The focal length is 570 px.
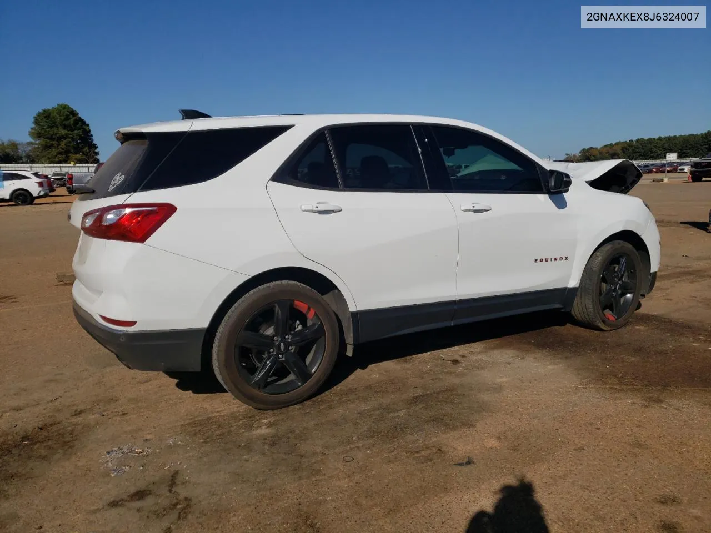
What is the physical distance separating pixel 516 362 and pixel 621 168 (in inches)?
96.9

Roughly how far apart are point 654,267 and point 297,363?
3553 millimetres

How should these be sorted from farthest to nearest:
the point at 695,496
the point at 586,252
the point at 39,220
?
the point at 39,220 > the point at 586,252 > the point at 695,496

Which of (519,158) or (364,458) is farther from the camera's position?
(519,158)

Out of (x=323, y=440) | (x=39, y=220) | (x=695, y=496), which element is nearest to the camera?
(x=695, y=496)

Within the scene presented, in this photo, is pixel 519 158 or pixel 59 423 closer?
pixel 59 423

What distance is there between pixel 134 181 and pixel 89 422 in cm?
148

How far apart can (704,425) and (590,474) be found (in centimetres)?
95

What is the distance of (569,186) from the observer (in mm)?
4539

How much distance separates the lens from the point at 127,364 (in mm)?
3279

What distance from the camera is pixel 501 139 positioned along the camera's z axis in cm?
447

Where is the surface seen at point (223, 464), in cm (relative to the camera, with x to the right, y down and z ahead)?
(-68, 102, 294)

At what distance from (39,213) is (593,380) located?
70.8ft

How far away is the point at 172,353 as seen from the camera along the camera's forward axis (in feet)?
10.7

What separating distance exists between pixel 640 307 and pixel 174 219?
4.82m

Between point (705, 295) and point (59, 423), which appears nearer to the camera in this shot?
point (59, 423)

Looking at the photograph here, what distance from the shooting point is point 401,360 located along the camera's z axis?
4477 millimetres

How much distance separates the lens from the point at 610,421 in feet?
10.8

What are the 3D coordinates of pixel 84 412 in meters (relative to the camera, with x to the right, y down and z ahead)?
(-1.70, 0.91, 3.59)

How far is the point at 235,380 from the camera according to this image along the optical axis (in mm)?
3373

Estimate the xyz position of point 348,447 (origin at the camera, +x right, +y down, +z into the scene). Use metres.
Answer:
(-0.04, 0.97, 3.09)

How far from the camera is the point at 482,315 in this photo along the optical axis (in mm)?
4297

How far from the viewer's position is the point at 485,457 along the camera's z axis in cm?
293
